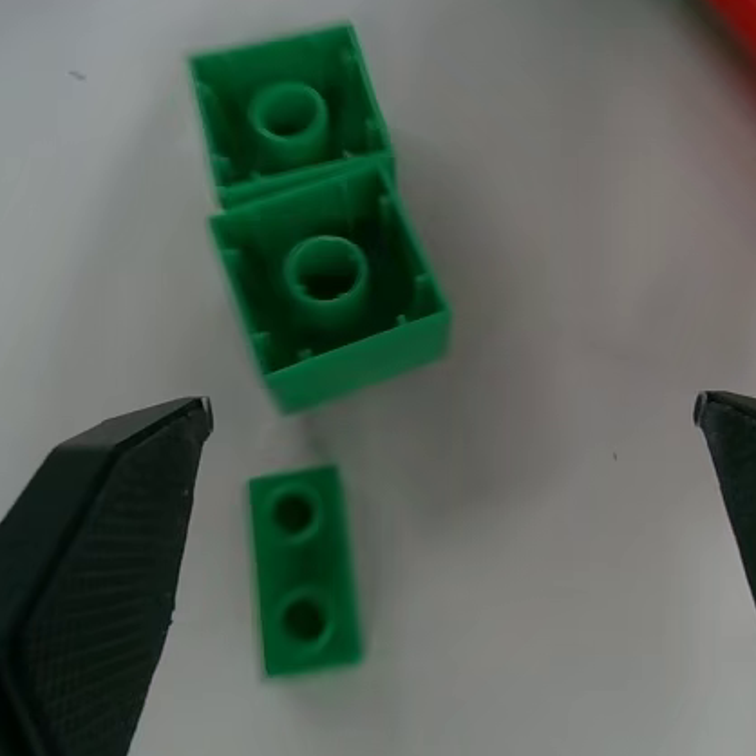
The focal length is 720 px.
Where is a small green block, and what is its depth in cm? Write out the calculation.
Pixel: (315, 241)
Endpoints: (296, 189), (370, 382)
Span in pixels = √((370 − 296)² + (382 − 189)²) = 207 px
Real span ≈ 3.7 cm
Distance from the camera = focal length × real span / span in pixels = 720 × 3.7 / 207 = 12.9 cm
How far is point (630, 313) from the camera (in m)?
0.145
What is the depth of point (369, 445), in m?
0.134
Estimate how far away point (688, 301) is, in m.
0.146
